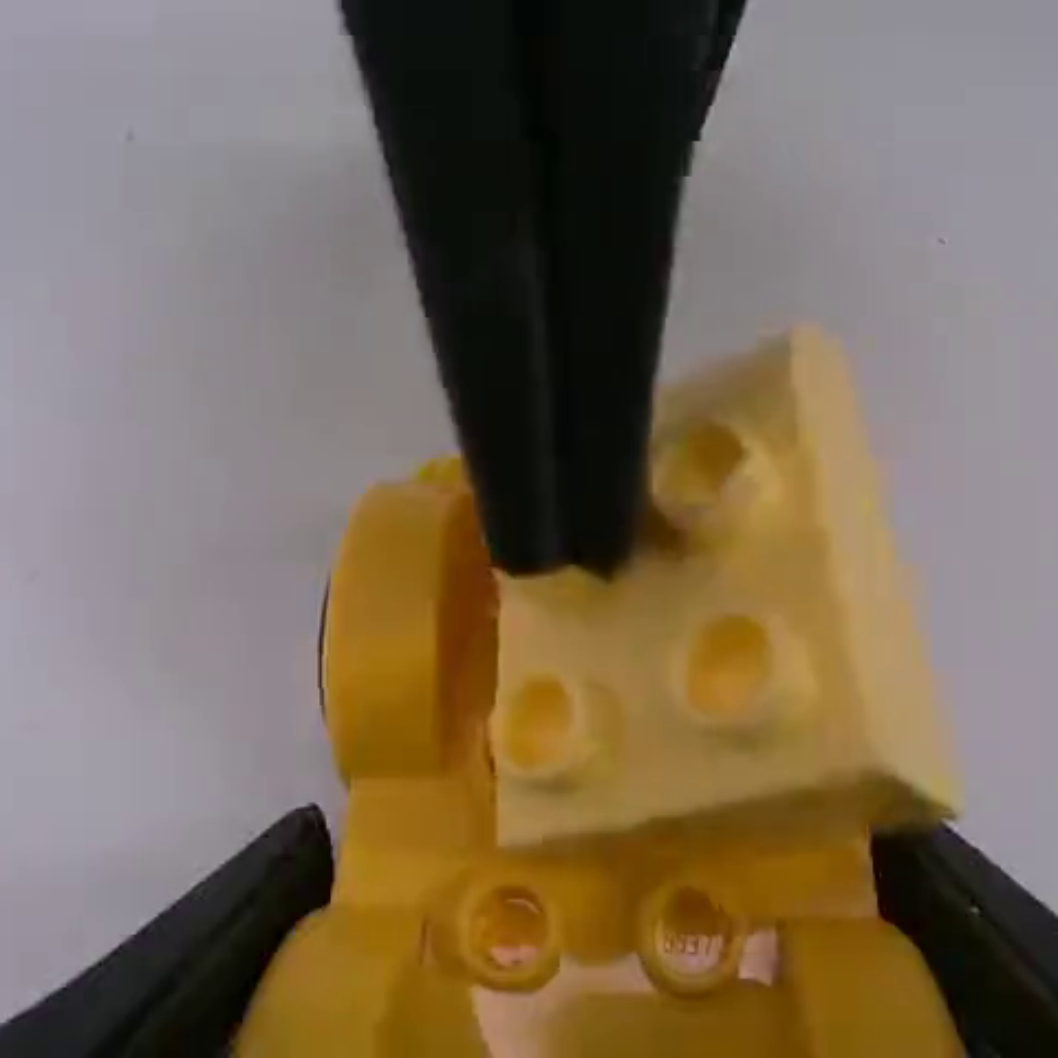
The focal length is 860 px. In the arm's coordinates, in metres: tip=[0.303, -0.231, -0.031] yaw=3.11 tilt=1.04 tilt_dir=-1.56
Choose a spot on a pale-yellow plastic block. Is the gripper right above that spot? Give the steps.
Pale-yellow plastic block: pixel (666, 776)
Where the gripper would land: (600, 849)
Offset right in the picture ≈ 0.008 m
Offset up in the picture ≈ -0.003 m
Picture right, in the arm's axes = (cos(yaw), sin(yaw)) = (cos(3.11), sin(3.11)) = (-1.000, 0.032)
Picture up, in the arm's axes = (-sin(yaw), cos(yaw)) = (-0.032, -1.000)
Move = offset right * picture right + offset up * picture up = 0.008 * (-1.000, 0.032) + (-0.003) * (-0.032, -1.000) = (-0.008, 0.003) m
Target = tip + move = (0.303, -0.231) + (-0.008, 0.003) = (0.295, -0.228) m
Length of the move = sqrt((-0.008)^2 + 0.003^2) = 0.009 m
Lined up (within 0.02 m)? 0.009 < 0.02, so yes
